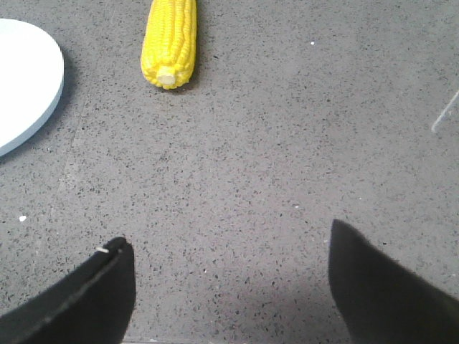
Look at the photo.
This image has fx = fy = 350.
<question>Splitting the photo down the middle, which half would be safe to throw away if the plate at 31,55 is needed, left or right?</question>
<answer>right</answer>
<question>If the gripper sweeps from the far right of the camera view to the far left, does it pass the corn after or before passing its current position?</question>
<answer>after</answer>
